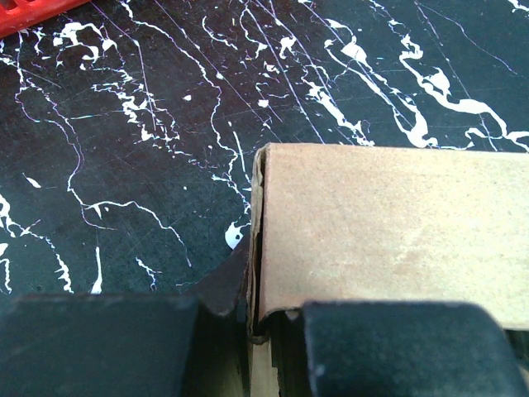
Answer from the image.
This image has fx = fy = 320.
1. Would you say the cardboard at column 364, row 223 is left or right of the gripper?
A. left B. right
B
